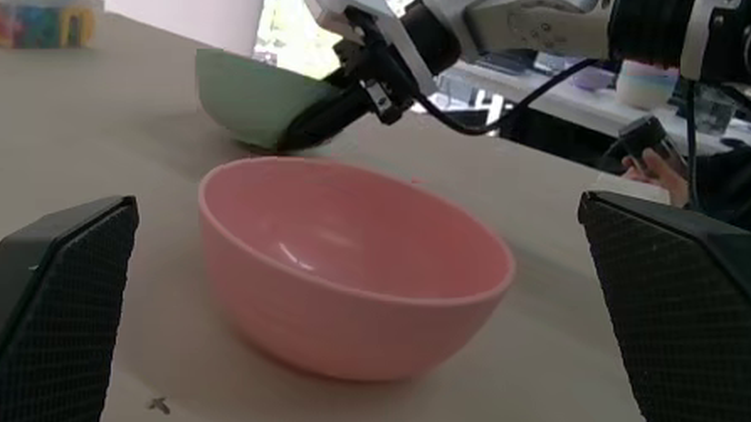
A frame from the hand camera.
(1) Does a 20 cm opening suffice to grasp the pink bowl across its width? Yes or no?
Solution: yes
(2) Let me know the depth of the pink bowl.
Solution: 33.6 cm
